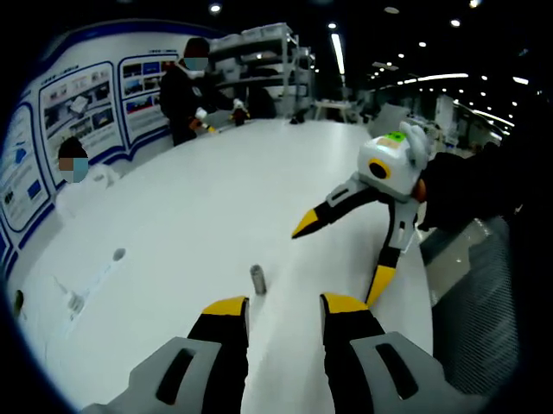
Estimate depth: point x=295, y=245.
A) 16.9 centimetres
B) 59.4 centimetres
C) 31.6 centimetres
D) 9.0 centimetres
C
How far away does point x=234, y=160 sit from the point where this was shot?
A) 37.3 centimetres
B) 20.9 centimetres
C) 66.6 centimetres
C
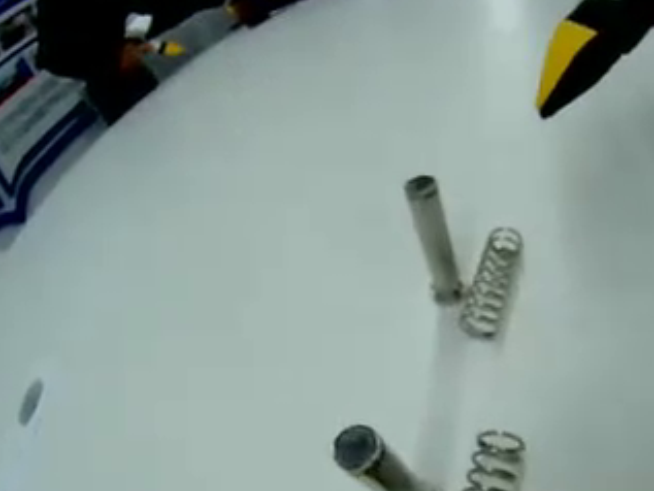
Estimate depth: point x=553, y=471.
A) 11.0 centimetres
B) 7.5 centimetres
A
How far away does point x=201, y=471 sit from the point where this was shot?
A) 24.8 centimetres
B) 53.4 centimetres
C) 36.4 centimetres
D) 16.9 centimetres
D
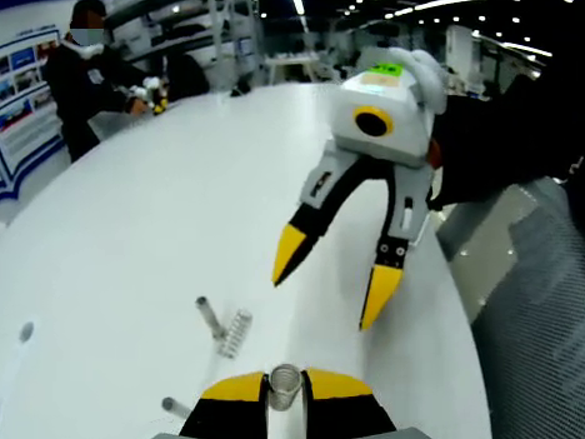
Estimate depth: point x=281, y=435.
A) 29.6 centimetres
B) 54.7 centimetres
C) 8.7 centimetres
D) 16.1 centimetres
D
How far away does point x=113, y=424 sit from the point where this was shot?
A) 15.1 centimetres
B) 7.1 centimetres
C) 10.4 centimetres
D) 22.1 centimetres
A
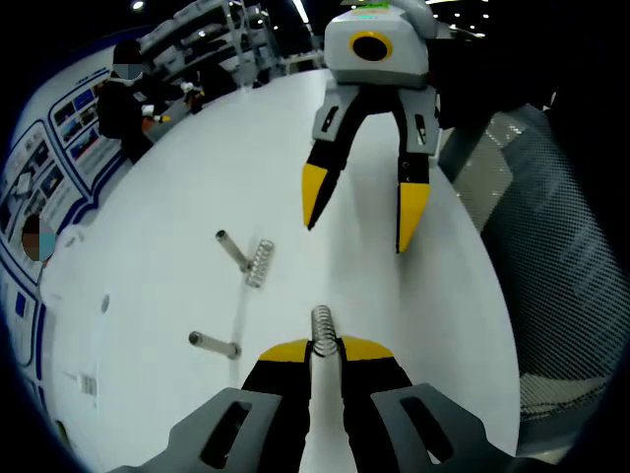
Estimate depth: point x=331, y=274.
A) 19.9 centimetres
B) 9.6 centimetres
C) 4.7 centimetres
A
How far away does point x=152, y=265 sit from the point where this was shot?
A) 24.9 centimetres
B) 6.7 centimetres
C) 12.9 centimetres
A
